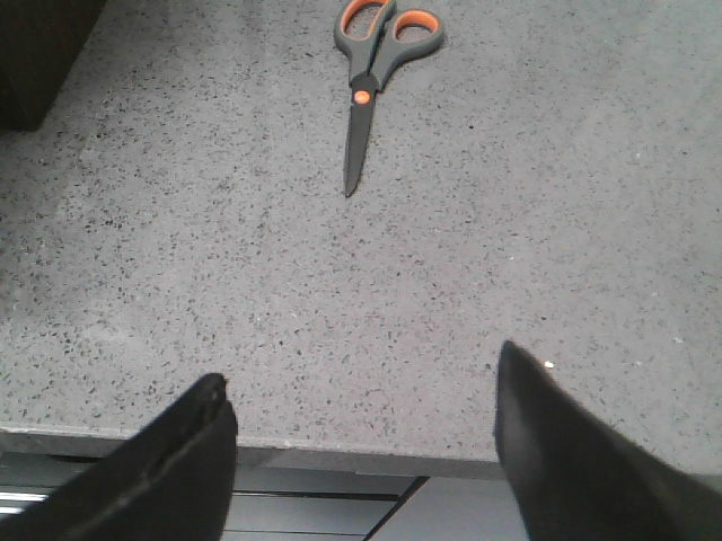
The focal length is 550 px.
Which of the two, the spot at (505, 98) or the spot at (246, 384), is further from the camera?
Probably the spot at (505, 98).
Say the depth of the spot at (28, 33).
Estimated at 30.8 cm.
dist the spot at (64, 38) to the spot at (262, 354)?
approx 24.0 cm
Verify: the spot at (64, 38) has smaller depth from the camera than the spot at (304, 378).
no
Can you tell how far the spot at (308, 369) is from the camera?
Around 26.9 cm.
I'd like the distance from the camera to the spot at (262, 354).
Roughly 27.0 cm from the viewpoint.
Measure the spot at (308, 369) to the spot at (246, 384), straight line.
Straight line: 3.0 cm.
